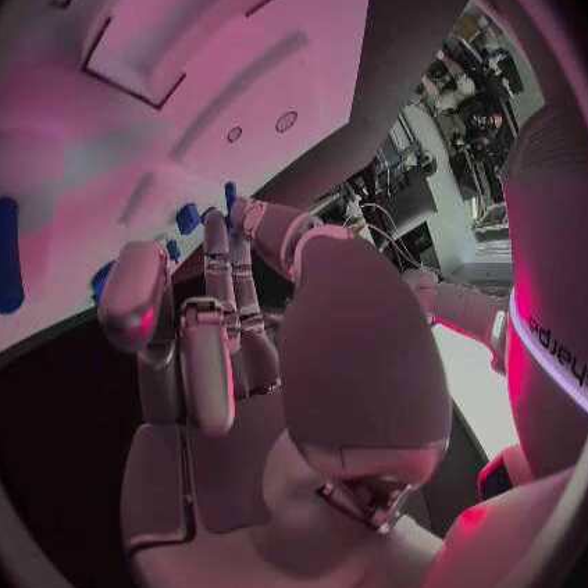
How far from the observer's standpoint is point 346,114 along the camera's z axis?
185 mm

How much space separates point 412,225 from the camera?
1.322 metres

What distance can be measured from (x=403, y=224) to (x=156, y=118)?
1.654m

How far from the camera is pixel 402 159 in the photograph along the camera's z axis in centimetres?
115.0

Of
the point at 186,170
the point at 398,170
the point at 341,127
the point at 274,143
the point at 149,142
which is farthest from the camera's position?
the point at 398,170

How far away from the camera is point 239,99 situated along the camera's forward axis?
87 mm

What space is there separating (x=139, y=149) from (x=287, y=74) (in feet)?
0.332

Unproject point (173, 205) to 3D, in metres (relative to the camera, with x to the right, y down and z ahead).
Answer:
(-0.109, -0.064, 0.139)

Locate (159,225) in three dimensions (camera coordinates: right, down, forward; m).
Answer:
(-0.133, -0.053, 0.149)

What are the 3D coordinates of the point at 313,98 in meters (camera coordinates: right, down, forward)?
(0.019, -0.136, 0.126)

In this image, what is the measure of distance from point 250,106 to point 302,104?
0.181ft

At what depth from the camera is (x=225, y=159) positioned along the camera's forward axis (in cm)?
13.4

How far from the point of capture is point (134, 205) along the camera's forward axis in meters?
0.103

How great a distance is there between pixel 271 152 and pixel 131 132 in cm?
14.0

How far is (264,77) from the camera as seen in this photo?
0.268 feet

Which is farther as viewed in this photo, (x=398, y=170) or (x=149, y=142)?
(x=398, y=170)

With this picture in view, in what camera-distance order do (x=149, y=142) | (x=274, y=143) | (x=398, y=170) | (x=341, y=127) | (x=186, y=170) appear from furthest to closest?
(x=398, y=170) > (x=341, y=127) > (x=274, y=143) > (x=186, y=170) > (x=149, y=142)

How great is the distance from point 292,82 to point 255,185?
0.138 m

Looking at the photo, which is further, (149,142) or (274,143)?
(274,143)

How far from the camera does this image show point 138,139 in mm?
66

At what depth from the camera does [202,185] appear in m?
0.145

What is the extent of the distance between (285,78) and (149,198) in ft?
0.406
